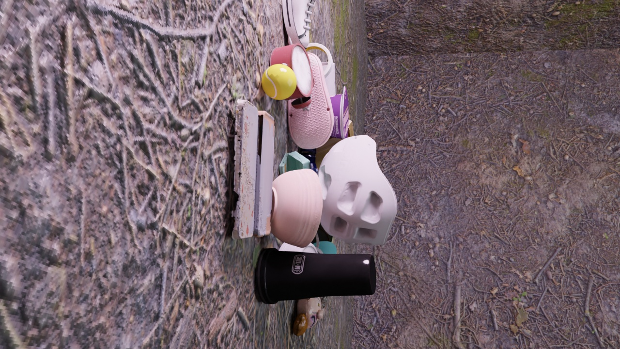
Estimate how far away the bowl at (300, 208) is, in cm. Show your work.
Opposite edges: (301, 169), (298, 247)
Actual span across the view ≈ 14.7 cm
Apparent span = sqrt((301 - 298)^2 + (247 - 169)^2) = 78 px
Focal length ≈ 440 px
Distance from the camera = focal length * actual span / apparent span = 440 * 14.7 / 78 = 82.9 cm
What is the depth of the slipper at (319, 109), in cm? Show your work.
Opposite edges: (310, 52), (310, 149)
Actual span across the view ≈ 22.4 cm
Apparent span = 149 - 52 = 97 px
Distance from the camera = focal length * actual span / apparent span = 440 * 22.4 / 97 = 101.6 cm
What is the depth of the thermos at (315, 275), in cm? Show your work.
Opposite edges: (254, 275), (376, 275)
Actual span across the view ≈ 22.9 cm
Apparent span = 376 - 254 = 122 px
Distance from the camera = focal length * actual span / apparent span = 440 * 22.9 / 122 = 82.6 cm
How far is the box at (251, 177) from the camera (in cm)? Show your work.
Opposite edges: (248, 101), (245, 238)
Actual span across the view ≈ 22.6 cm
Apparent span = sqrt((248 - 245)^2 + (238 - 101)^2) = 137 px
Distance from the camera = focal length * actual span / apparent span = 440 * 22.6 / 137 = 72.6 cm
